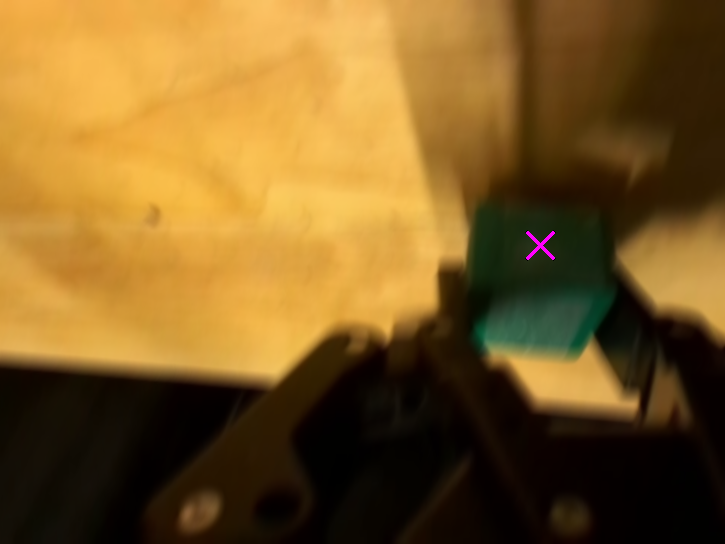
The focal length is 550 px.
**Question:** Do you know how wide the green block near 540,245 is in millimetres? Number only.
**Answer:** 39

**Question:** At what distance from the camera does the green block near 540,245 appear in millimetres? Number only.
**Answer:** 150

